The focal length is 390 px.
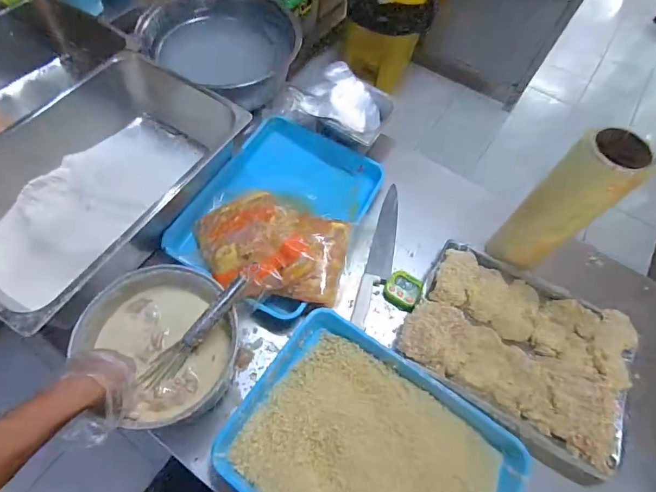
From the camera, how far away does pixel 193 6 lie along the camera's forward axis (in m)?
0.895

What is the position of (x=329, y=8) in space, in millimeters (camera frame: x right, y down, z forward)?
(6, -1109, 1847)

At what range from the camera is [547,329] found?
72.0 cm

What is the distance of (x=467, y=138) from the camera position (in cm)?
227.3

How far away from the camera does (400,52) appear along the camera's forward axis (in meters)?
2.003

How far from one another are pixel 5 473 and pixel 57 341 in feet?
0.668

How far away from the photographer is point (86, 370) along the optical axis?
0.454 meters

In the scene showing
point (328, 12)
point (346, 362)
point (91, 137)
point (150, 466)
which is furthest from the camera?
point (328, 12)

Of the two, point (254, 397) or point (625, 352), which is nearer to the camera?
point (254, 397)

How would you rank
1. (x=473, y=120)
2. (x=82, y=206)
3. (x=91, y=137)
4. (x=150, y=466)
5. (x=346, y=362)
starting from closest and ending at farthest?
1. (x=150, y=466)
2. (x=346, y=362)
3. (x=82, y=206)
4. (x=91, y=137)
5. (x=473, y=120)

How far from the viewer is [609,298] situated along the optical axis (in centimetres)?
78.9

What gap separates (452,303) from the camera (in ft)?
2.339

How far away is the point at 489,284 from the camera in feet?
2.455

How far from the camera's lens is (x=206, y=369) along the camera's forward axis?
1.930 ft

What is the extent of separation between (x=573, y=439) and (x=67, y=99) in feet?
3.538

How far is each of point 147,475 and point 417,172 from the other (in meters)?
1.935

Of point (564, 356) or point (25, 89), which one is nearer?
point (564, 356)

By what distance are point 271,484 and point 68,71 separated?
105.6cm

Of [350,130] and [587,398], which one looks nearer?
[587,398]

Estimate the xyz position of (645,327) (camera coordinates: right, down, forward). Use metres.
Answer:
(0.675, 0.173, 0.883)

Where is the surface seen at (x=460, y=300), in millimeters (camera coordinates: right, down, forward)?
(237, 97, 727)

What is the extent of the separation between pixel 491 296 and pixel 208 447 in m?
0.550

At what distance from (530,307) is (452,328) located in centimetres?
16.9
